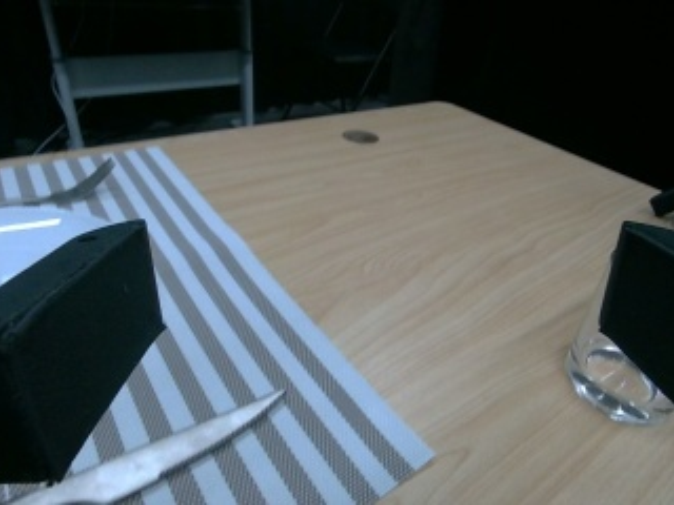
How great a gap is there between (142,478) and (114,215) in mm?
253

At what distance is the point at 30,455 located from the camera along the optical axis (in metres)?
0.062

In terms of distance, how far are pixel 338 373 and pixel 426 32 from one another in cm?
155.5

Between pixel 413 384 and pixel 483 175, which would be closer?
pixel 413 384

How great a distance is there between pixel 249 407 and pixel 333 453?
51 millimetres

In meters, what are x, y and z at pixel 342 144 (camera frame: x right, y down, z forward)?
(0.008, -0.138, 0.581)

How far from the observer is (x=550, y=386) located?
281mm

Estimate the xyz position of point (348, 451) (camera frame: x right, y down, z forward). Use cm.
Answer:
(0.6, 10.3, 23.5)

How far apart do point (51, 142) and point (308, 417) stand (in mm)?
2274

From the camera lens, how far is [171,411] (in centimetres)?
24.7

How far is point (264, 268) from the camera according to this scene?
35.7 cm

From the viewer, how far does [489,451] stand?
0.241m

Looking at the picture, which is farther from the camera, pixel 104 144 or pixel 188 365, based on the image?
pixel 104 144

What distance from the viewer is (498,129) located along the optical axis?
69.1cm

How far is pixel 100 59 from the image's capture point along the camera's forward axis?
76.29 inches

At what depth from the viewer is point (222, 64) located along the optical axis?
2.191m

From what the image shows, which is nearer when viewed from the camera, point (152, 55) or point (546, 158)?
point (546, 158)
